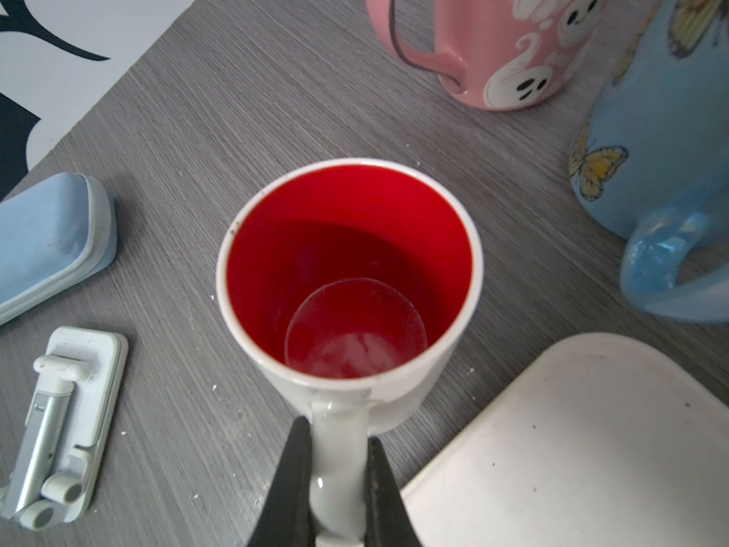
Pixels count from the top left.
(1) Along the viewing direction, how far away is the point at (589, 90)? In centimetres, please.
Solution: 18.6 centimetres
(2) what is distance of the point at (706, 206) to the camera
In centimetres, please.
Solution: 11.4 centimetres
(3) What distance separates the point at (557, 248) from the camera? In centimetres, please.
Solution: 16.8 centimetres
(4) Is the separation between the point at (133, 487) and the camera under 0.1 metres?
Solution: no
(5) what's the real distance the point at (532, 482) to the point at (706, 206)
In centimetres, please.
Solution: 12.4 centimetres
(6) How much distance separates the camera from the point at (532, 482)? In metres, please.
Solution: 0.144 metres
